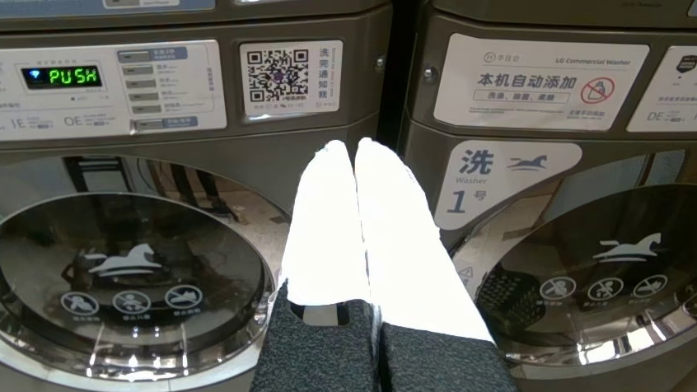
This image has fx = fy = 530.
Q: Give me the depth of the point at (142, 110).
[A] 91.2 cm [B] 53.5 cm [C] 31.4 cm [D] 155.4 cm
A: B
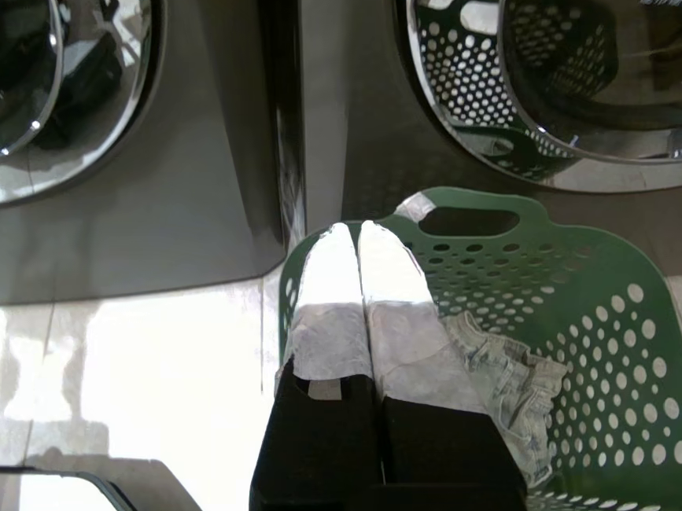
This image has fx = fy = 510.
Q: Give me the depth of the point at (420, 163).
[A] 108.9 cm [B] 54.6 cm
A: B
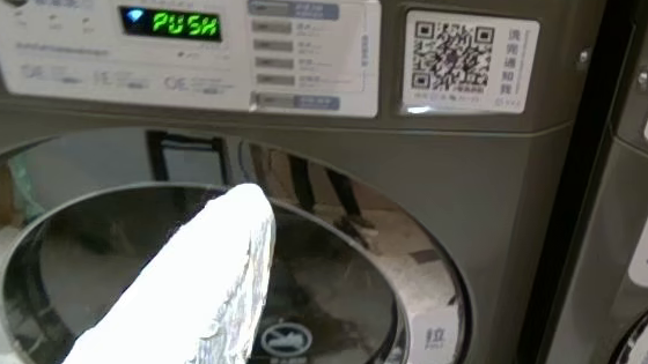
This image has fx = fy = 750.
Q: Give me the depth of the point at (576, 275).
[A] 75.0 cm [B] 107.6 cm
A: A
